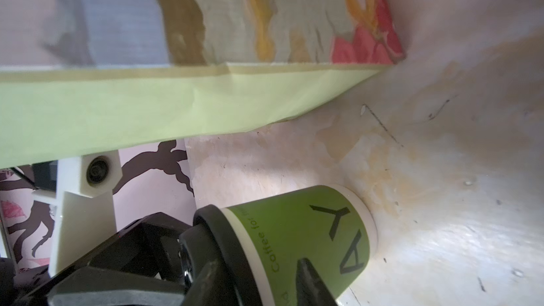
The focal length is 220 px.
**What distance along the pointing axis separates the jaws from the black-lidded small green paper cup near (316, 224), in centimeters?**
~3.7 cm

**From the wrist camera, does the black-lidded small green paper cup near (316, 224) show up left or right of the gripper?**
right

